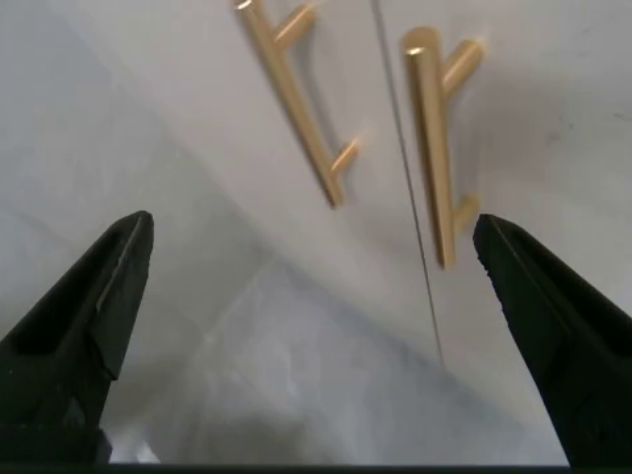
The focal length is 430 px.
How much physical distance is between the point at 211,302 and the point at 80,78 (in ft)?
1.67

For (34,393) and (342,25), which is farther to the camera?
(342,25)

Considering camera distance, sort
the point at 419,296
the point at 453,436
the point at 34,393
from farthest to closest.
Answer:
the point at 453,436 > the point at 419,296 > the point at 34,393

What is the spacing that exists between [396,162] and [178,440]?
81.4cm

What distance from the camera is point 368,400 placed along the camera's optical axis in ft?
2.51

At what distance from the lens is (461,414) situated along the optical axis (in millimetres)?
714

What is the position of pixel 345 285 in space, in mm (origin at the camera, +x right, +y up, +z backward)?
(44, -74, -665)

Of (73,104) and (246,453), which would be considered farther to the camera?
(246,453)

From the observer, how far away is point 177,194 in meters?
0.67

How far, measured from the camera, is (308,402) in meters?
0.80

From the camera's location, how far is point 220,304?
2.953ft

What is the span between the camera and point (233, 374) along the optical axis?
0.87m

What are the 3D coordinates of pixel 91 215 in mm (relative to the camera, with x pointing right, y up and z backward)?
(-321, 31, -592)

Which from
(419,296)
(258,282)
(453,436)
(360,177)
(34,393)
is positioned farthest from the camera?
(258,282)

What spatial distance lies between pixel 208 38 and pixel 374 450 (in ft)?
2.24

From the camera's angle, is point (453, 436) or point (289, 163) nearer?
point (289, 163)

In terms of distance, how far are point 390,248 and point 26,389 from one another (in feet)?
1.09

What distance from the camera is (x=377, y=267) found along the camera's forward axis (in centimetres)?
46.1

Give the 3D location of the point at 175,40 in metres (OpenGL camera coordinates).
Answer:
(-0.105, 0.148, -0.314)

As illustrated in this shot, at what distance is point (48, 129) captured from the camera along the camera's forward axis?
1.596 ft

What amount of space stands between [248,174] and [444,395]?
1.653 feet

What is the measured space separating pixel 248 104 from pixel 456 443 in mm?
627

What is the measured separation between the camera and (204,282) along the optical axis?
83.3 centimetres
